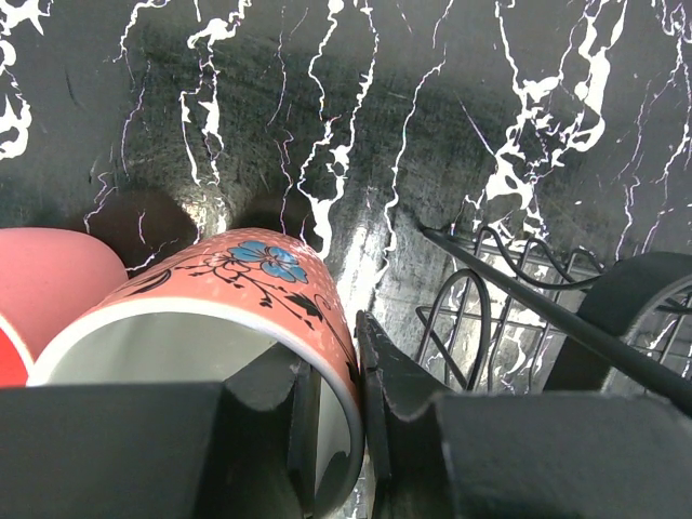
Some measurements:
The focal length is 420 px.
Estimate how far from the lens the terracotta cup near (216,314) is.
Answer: It's about 89 mm away.
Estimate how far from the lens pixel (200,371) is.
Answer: It's about 162 mm away.
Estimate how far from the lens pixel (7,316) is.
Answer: It's about 125 mm away.
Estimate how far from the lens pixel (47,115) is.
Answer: It's about 194 mm away.
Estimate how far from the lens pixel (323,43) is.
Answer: It's about 200 mm away.
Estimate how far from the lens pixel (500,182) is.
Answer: It's about 227 mm away.
